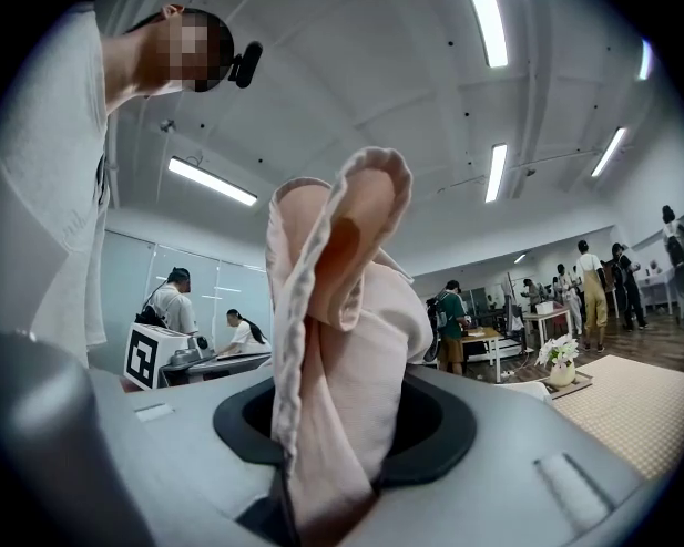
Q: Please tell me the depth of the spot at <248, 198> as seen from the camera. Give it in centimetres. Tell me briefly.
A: The camera is separated from the spot at <248, 198> by 195.3 centimetres.
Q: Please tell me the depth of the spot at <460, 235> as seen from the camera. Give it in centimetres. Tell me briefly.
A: The camera is separated from the spot at <460, 235> by 324.3 centimetres.
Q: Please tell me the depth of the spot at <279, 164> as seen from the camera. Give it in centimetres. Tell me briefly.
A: The camera is separated from the spot at <279, 164> by 235.1 centimetres.
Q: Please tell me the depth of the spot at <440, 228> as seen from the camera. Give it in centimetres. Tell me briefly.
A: The camera is separated from the spot at <440, 228> by 354.1 centimetres.
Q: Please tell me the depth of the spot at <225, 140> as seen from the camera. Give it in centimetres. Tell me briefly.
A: The camera is separated from the spot at <225, 140> by 173.7 centimetres.
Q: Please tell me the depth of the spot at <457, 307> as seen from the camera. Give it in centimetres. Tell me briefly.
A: The camera is separated from the spot at <457, 307> by 190.1 centimetres.
